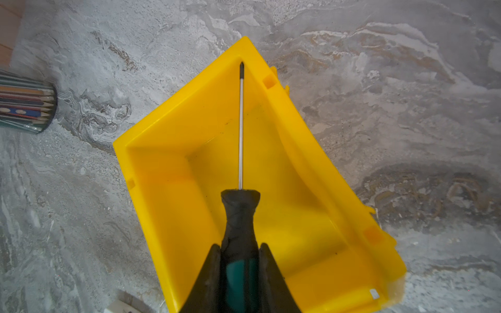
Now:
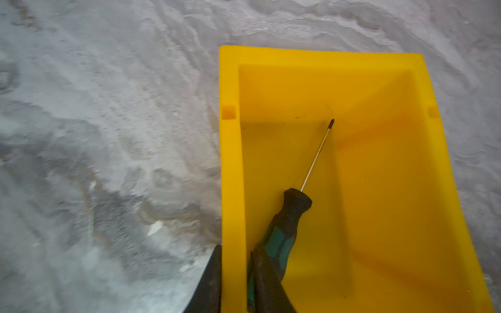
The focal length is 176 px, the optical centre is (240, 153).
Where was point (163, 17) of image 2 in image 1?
[212, 34]
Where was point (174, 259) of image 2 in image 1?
hidden
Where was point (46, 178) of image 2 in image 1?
hidden
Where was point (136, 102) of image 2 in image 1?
hidden
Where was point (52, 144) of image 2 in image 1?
hidden
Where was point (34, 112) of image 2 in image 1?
hidden
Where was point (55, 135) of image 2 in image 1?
hidden
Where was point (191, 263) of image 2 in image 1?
hidden
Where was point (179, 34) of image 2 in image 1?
[226, 44]
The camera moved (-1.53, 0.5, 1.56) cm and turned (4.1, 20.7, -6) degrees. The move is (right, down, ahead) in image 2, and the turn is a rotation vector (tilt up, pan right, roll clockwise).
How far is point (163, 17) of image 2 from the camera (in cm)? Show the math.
Same point in image 1: (212, 34)
Lens distortion: small, but non-square pixels can throw off triangulation
Estimated depth: about 17.8 cm
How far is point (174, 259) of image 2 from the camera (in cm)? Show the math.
Same point in image 1: hidden, so can't triangulate
Estimated depth: about 13.7 cm
